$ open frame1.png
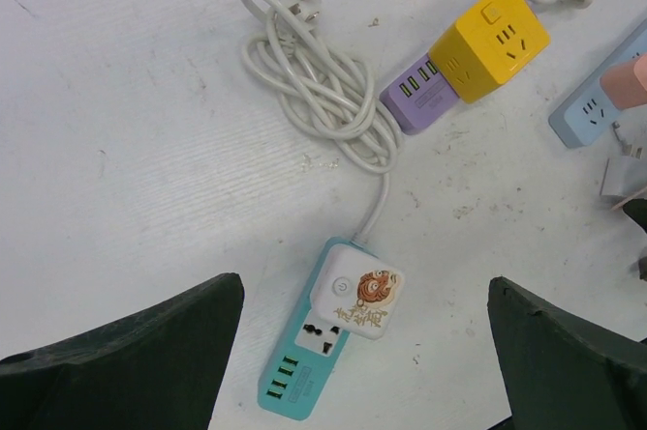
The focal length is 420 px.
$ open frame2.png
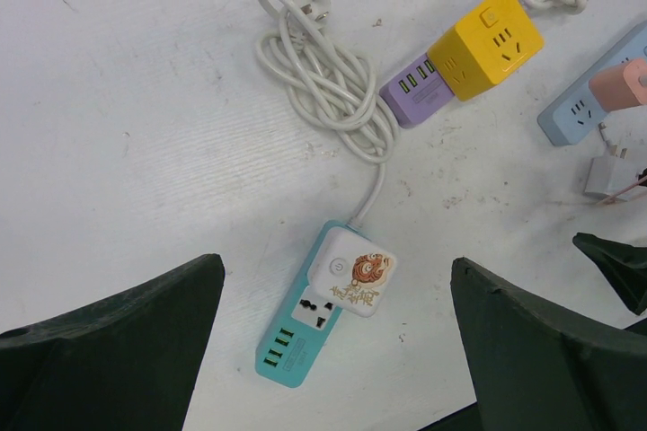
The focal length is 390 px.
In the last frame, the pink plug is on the right.
